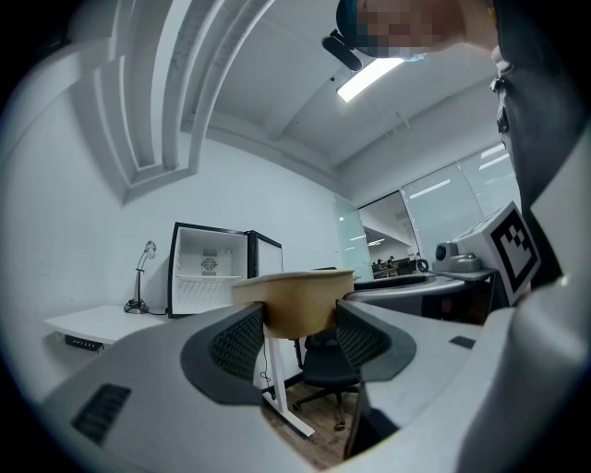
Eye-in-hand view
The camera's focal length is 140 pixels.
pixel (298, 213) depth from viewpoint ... 171 centimetres
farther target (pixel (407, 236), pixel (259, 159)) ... Pixel (407, 236)
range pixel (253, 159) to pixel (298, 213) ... 87 centimetres
